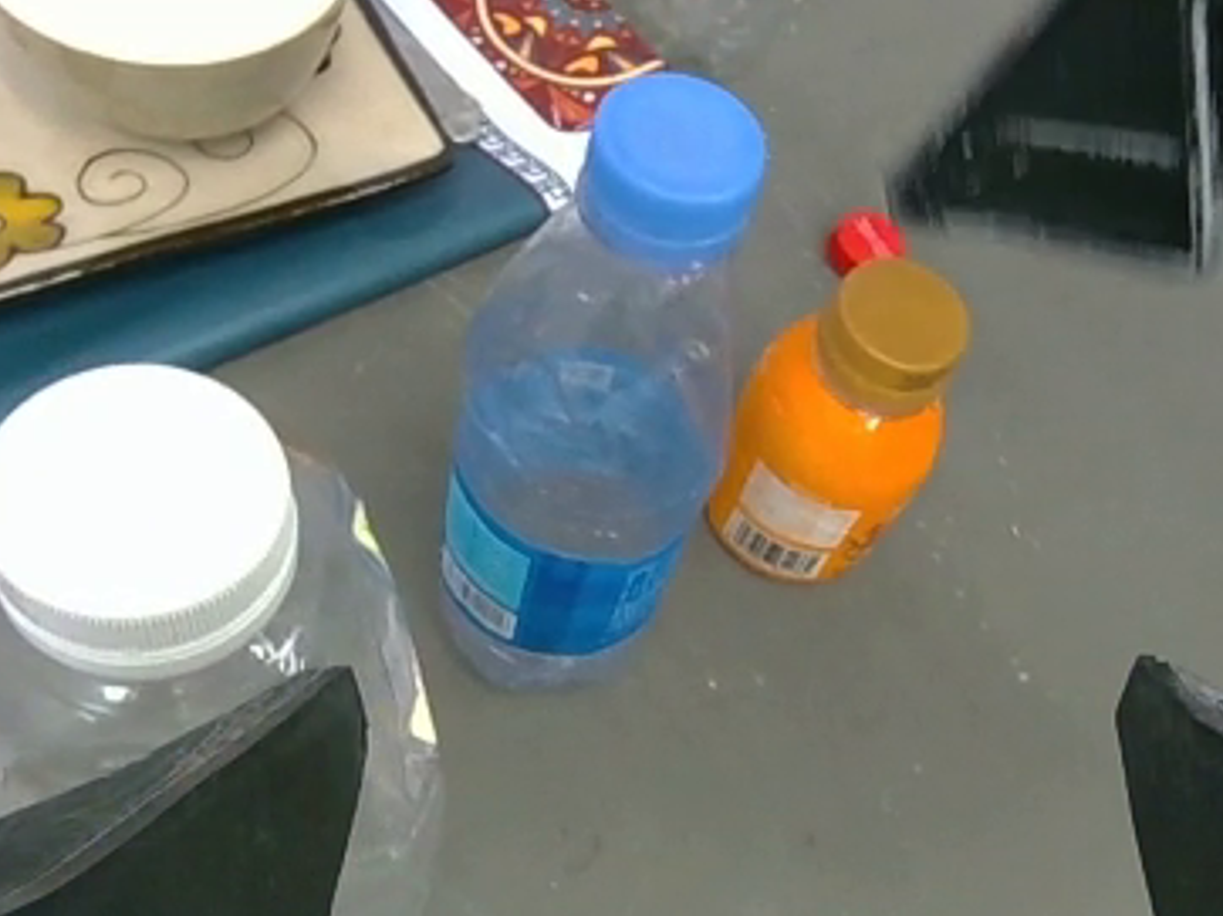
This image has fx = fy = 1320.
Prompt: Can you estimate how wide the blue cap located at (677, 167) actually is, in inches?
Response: Around 1.2 inches

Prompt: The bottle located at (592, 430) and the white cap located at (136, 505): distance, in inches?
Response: Around 4.8 inches

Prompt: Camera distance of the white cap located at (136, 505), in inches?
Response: Around 6.7 inches

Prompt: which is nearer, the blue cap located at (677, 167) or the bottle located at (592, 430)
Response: The blue cap

